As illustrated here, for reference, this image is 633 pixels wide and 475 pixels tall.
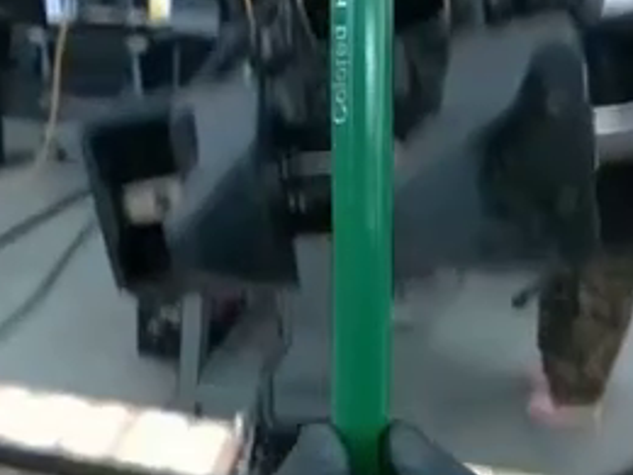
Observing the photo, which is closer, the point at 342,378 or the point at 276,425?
the point at 342,378

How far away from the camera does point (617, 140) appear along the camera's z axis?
0.205 meters

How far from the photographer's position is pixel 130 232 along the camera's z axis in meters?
0.255

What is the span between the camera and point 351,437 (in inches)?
3.84

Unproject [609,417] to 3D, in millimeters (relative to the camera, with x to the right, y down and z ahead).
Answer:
(990, 613, 2650)

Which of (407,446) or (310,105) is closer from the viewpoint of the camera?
(407,446)

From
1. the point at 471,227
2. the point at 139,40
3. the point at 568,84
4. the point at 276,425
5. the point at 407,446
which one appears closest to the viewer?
the point at 407,446

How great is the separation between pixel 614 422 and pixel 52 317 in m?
2.104

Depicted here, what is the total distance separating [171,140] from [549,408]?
2568 millimetres

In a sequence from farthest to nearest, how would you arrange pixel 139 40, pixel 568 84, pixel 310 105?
pixel 139 40 > pixel 310 105 > pixel 568 84

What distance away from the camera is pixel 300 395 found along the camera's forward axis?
0.549 metres

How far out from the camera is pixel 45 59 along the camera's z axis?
471.2 centimetres

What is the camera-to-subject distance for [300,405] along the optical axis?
0.544 m

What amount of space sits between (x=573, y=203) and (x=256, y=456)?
0.475 meters

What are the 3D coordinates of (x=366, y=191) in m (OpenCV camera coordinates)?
(0.006, -0.005, 0.100)

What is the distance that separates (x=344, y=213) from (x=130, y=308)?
3198 millimetres

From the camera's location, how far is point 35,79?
4.785 metres

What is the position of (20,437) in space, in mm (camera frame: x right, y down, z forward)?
(-283, 191, 725)

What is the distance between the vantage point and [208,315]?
88.24 inches

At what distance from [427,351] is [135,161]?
2.826m

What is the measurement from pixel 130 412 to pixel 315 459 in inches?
29.42

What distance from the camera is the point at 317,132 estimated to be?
22.8cm

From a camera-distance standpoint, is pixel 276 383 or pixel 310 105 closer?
pixel 310 105
